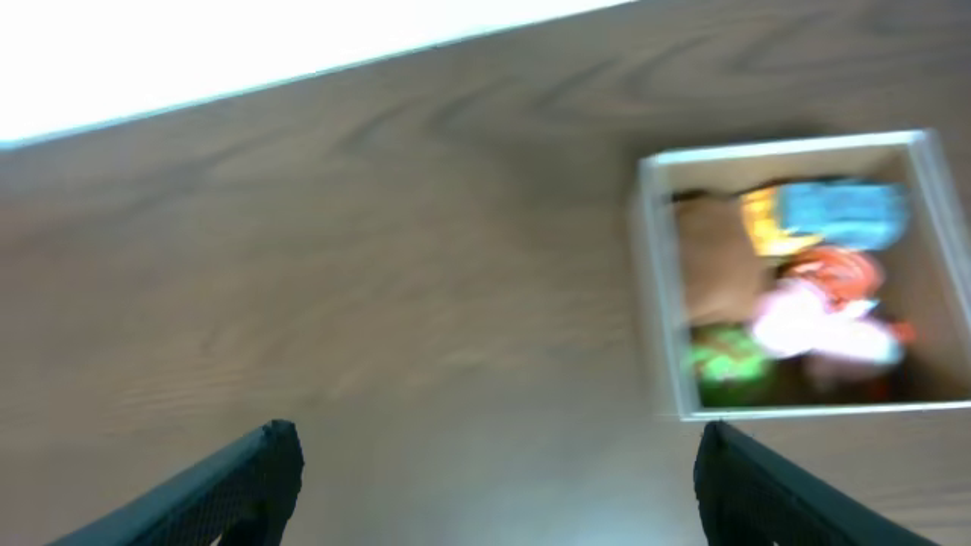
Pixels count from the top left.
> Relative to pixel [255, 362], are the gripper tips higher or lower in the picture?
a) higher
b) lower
b
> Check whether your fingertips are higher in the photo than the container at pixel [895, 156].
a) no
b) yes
a
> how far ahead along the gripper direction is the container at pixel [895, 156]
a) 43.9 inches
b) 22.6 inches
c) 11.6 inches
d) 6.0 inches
c
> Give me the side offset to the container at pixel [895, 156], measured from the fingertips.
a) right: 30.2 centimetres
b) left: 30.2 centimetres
a
